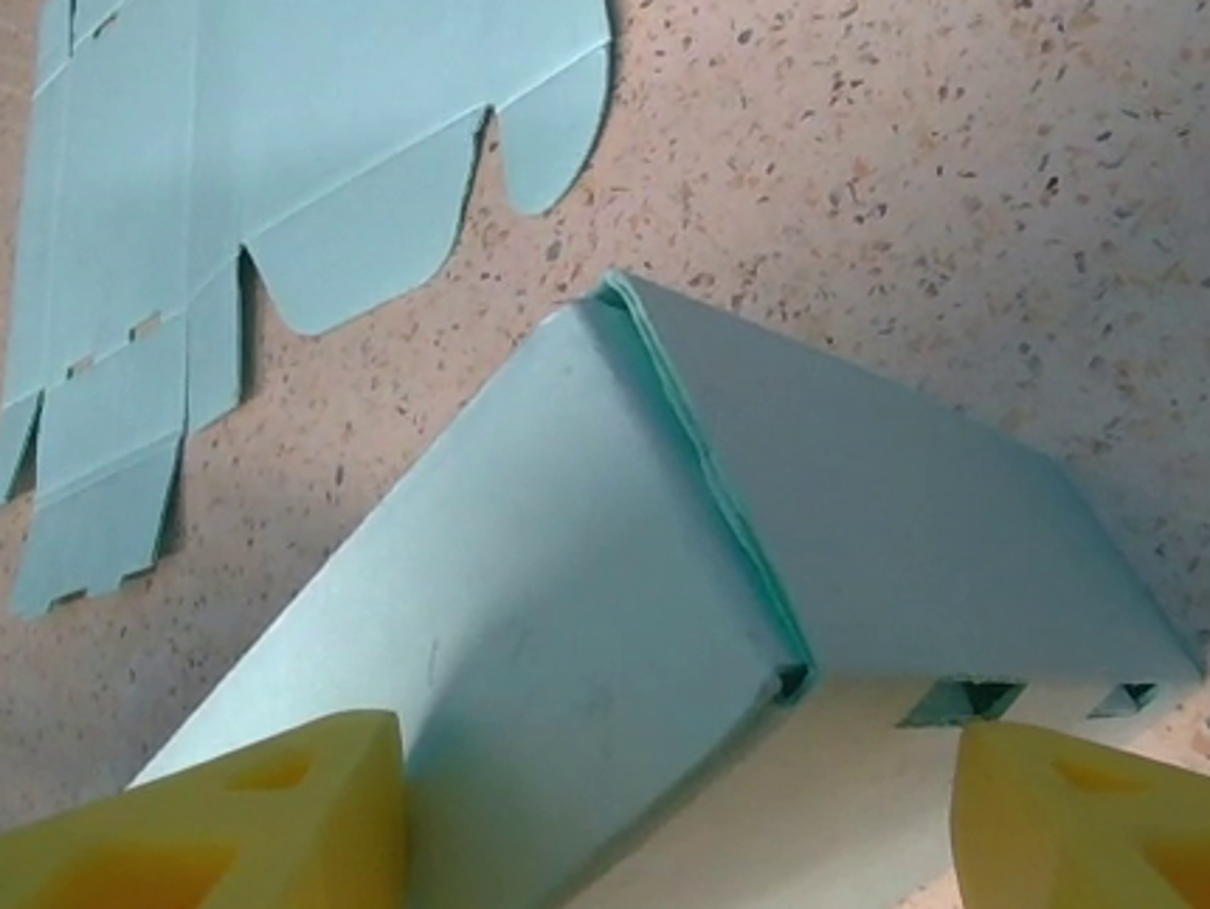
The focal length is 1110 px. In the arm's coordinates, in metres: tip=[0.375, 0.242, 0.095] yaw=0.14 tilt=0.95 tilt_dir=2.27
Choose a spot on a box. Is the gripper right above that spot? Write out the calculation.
Box: pixel (668, 583)
Where the gripper would land: (687, 777)
Gap right in the picture ≈ 0.011 m
Gap up in the picture ≈ 0.014 m
Picture right, in the arm's axes = (cos(yaw), sin(yaw)) = (cos(0.14), sin(0.14)) = (0.990, 0.140)
Picture up, in the arm's axes = (-sin(yaw), cos(yaw)) = (-0.140, 0.990)
Move = gap right · picture right + gap up · picture up = 0.011 · (0.990, 0.140) + 0.014 · (-0.140, 0.990) = (0.009, 0.015) m
Goal = tip + move = (0.375, 0.242) + (0.009, 0.015) = (0.384, 0.257) m
Distance to move = √(0.009² + 0.015²) = 0.017 m
Lined up (within 0.02 m)? 0.017 < 0.02, so yes
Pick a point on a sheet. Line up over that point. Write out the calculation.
Sheet: pixel (246, 102)
Where the gripper would land: (687, 777)
Gap right in the picture ≈ -0.234 m
Gap up in the picture ≈ 0.189 m
Picture right, in the arm's axes = (cos(yaw), sin(yaw)) = (cos(0.14), sin(0.14)) = (0.990, 0.140)
Picture up, in the arm's axes = (-sin(yaw), cos(yaw)) = (-0.140, 0.990)
Move = gap right · picture right + gap up · picture up = -0.234 · (0.990, 0.140) + 0.189 · (-0.140, 0.990) = (-0.258, 0.154) m
Goal = tip + move = (0.375, 0.242) + (-0.258, 0.154) = (0.117, 0.396) m
Distance to move = √((-0.258)² + 0.154²) = 0.300 m
Already lined up (within 0.02 m)? 0.300 ≥ 0.02, so no
